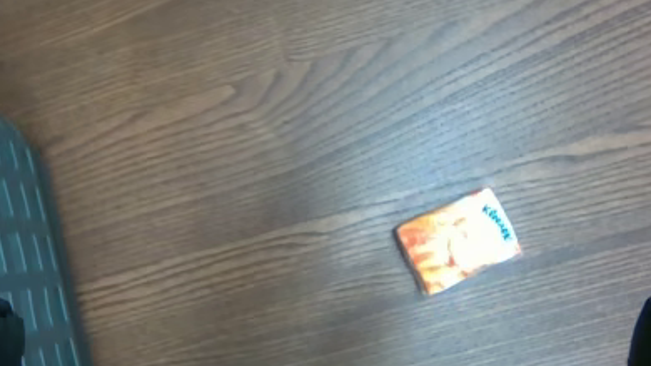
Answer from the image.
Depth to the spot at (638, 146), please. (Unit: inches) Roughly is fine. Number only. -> 16
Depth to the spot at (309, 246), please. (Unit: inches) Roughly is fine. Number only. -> 16
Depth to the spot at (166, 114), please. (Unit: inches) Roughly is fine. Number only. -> 17
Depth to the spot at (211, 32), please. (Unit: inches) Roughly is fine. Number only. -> 17
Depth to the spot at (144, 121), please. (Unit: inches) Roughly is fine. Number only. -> 17
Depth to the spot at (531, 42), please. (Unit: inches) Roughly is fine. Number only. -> 17
